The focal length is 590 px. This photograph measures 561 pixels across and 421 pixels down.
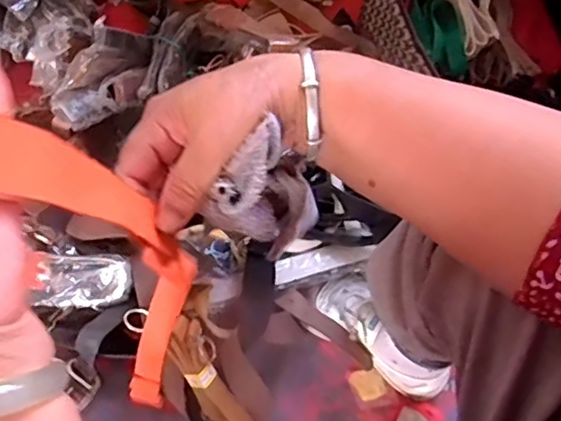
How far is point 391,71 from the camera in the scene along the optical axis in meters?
0.33

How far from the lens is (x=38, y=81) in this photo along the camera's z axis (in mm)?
653

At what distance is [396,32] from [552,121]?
499mm

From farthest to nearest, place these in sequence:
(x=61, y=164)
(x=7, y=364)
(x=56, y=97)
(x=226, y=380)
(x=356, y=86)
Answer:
(x=226, y=380) → (x=56, y=97) → (x=356, y=86) → (x=61, y=164) → (x=7, y=364)

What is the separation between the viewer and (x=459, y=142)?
319 millimetres

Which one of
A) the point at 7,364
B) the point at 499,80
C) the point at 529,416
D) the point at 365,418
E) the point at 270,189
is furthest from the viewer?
the point at 499,80

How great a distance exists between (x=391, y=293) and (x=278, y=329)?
15.3 cm

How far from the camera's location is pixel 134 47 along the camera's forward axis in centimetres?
72.6

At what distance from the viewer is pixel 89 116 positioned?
2.163 feet

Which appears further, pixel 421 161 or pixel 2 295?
pixel 421 161

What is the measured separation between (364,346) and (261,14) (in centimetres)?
52.0

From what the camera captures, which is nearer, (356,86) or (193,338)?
(356,86)

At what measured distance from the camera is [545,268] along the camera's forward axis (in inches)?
12.53

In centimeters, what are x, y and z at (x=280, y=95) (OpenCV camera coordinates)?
(0.0, -6.0, 30.7)

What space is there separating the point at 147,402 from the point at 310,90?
549 mm

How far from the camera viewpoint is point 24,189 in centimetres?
23.8

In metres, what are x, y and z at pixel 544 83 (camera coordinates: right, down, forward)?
(0.388, -0.191, 0.933)

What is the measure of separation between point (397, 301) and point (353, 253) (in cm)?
12.4

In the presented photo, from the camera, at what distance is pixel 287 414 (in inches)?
31.17

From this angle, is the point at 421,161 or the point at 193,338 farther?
the point at 193,338

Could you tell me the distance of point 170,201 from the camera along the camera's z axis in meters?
0.31

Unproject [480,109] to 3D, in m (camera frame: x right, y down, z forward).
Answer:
(0.104, -0.054, 0.327)

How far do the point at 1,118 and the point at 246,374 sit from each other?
1.818 feet
